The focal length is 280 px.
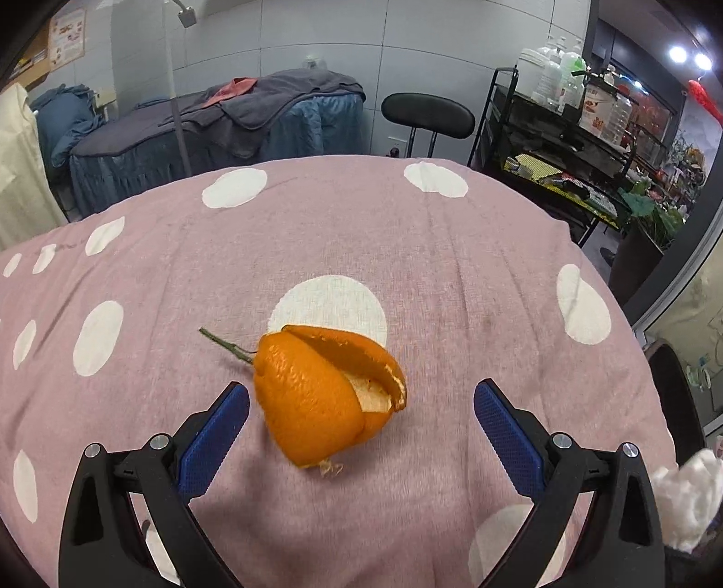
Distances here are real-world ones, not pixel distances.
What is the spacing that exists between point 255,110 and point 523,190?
26.28 inches

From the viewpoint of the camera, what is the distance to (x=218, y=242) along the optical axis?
198 millimetres

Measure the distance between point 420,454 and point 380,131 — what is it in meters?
1.201

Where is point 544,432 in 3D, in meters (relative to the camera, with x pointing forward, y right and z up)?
(0.067, 0.058, -0.043)

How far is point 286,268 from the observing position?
0.601 ft

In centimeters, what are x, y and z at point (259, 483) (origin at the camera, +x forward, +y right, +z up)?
(10.4, -4.9, -8.9)

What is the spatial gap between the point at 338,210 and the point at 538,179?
1.500 ft

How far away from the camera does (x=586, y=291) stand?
0.580 ft

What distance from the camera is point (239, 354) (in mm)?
142

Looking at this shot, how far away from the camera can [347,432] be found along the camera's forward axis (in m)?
0.101

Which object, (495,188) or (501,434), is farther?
(495,188)

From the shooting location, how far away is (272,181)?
25.0cm

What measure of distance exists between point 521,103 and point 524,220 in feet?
1.524

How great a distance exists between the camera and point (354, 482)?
0.115 metres

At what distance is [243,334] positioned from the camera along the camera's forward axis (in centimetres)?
15.3

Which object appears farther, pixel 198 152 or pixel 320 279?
pixel 198 152

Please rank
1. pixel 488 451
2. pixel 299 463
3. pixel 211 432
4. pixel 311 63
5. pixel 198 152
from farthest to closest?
pixel 311 63, pixel 198 152, pixel 488 451, pixel 299 463, pixel 211 432

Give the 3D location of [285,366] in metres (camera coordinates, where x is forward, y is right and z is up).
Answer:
(0.106, -0.030, -0.028)

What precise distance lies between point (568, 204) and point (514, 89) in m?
0.322

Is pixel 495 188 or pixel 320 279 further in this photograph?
pixel 495 188

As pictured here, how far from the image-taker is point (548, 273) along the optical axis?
18.3 cm

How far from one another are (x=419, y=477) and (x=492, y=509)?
0.180ft

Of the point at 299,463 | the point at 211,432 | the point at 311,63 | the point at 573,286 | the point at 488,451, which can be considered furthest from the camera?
the point at 311,63
